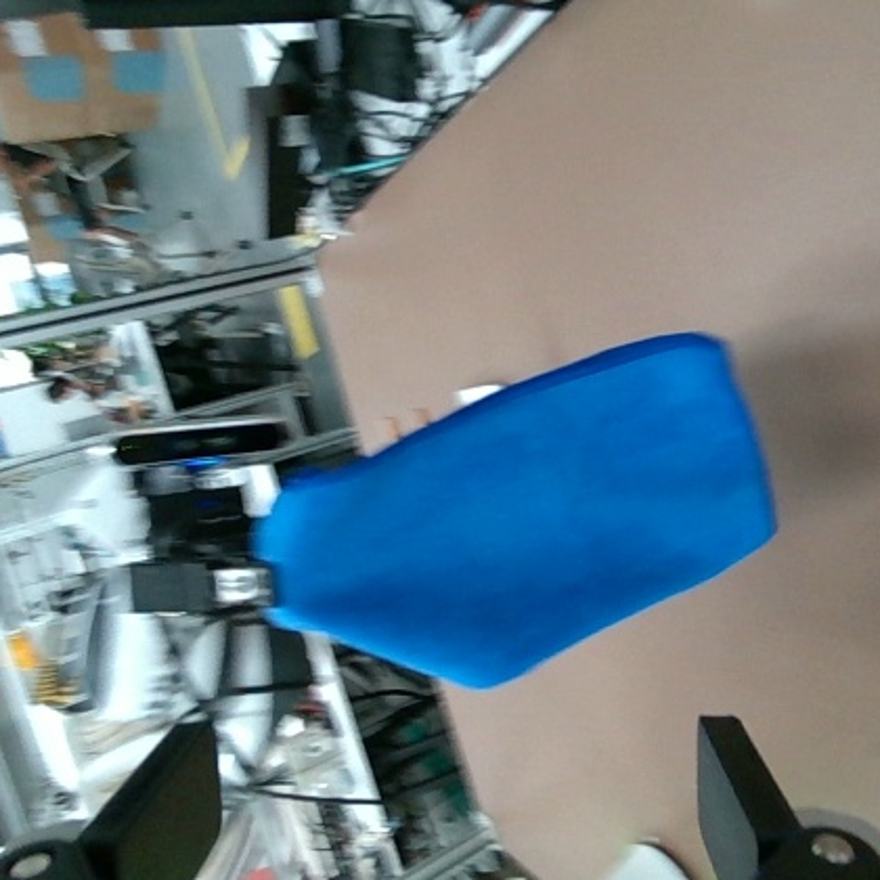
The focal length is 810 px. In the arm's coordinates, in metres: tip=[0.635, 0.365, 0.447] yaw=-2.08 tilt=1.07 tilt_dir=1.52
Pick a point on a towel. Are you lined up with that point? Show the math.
Towel: at (529, 506)
Spot straight below the gripper: right of the picture
Offset right in the picture ≈ -0.189 m
Offset up in the picture ≈ -0.104 m
Picture right, in the arm's axes = (cos(yaw), sin(yaw)) = (cos(-2.08), sin(-2.08)) = (-0.487, -0.873)
Picture up, in the arm's axes = (-sin(yaw), cos(yaw)) = (0.873, -0.487)
Move = offset right * picture right + offset up * picture up = -0.189 * (-0.487, -0.873) + (-0.104) * (0.873, -0.487) = (0.001, 0.216) m
New position = tip + move = (0.635, 0.365) + (0.001, 0.216) = (0.636, 0.581) m
Distance to move = sqrt(0.001^2 + 0.216^2) = 0.216 m
Lined up (within 0.02 m)? 0.216 >= 0.02, so no
